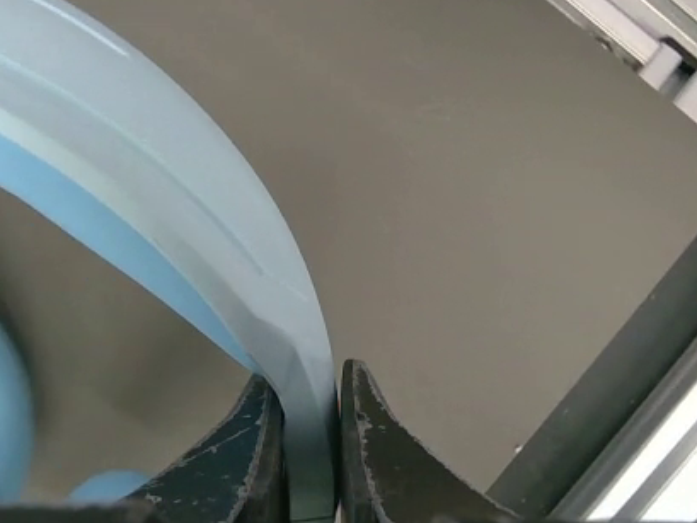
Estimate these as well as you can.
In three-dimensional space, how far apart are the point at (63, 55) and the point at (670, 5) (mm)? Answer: Best guess: 253 millimetres.
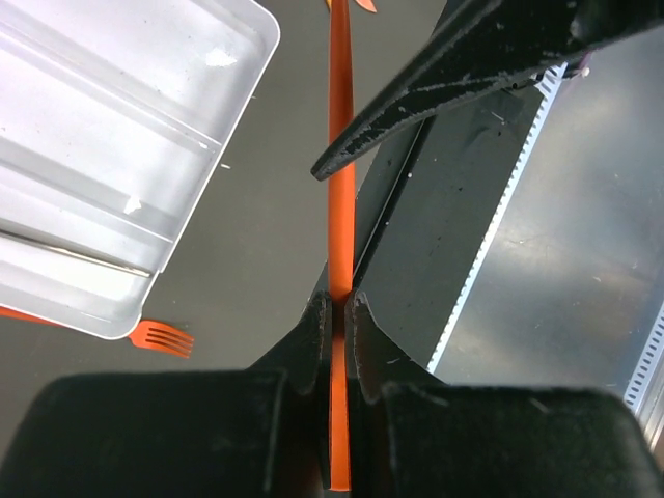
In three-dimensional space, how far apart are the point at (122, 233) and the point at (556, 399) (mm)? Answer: Best guess: 332 millimetres.
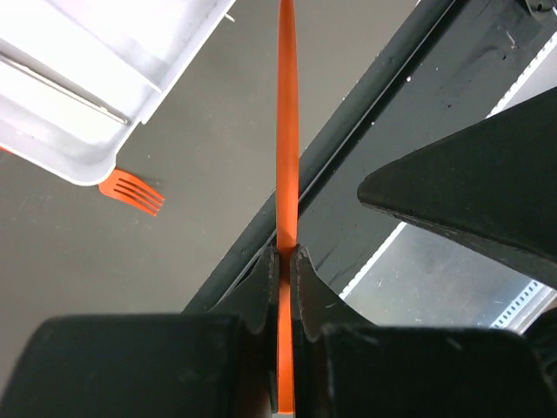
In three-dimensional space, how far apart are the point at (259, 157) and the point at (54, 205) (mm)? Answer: Best guess: 164 millimetres.
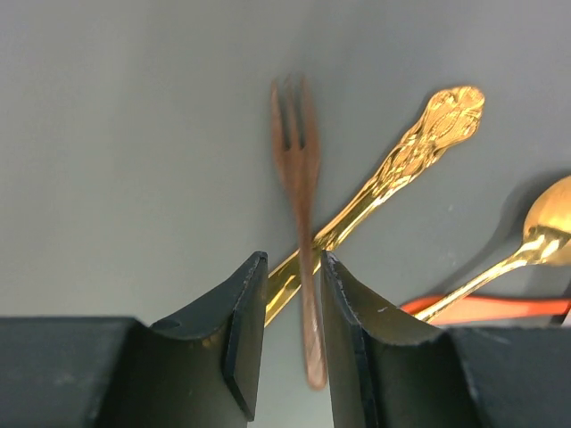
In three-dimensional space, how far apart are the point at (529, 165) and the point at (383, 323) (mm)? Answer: Best guess: 139 millimetres.
